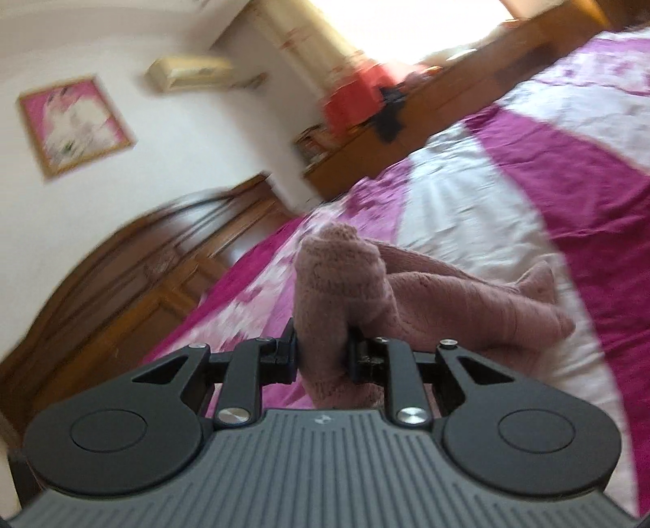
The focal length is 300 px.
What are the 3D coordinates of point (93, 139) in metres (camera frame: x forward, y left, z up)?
(1.173, 1.217, 0.604)

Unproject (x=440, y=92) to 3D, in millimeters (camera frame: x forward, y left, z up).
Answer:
(1819, -822, 1143)

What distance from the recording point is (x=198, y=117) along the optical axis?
6.155 ft

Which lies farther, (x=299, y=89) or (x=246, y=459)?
(x=299, y=89)

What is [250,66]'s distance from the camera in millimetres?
2507

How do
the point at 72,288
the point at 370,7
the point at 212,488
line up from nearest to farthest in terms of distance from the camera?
the point at 212,488 < the point at 72,288 < the point at 370,7

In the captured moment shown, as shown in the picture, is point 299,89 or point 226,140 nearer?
point 226,140

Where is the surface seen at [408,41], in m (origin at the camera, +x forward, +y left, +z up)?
(2.016, -0.704, 1.782)

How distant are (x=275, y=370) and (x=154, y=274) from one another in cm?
130.9

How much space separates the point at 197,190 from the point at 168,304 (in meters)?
0.790

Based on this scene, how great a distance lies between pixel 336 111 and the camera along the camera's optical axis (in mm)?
2310

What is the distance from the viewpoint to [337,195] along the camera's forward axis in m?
2.487

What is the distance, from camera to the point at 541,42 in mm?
1301

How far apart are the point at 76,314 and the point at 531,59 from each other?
289.9 centimetres

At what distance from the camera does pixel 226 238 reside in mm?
1515

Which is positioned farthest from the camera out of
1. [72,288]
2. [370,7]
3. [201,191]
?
[370,7]

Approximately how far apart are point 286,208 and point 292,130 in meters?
1.138

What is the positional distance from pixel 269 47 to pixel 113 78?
59.97 inches

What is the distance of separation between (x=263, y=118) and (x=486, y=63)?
1.914 meters

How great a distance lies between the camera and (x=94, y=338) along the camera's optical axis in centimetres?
83.5

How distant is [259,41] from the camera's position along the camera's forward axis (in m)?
2.346

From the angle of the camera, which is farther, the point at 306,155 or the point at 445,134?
the point at 306,155

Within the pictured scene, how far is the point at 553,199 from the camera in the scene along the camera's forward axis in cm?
33.0
